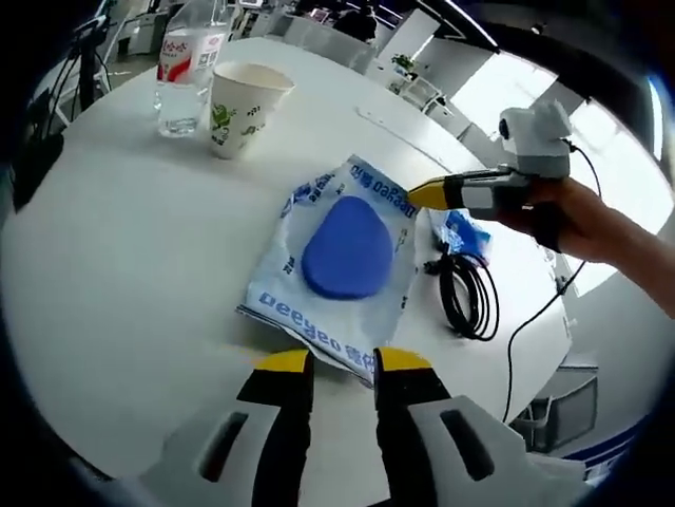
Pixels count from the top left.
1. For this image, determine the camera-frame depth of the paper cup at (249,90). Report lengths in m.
0.122
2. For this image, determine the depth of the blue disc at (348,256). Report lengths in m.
0.179
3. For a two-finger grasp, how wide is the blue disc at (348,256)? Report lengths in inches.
2.8
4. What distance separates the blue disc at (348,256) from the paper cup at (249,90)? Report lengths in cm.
15.4
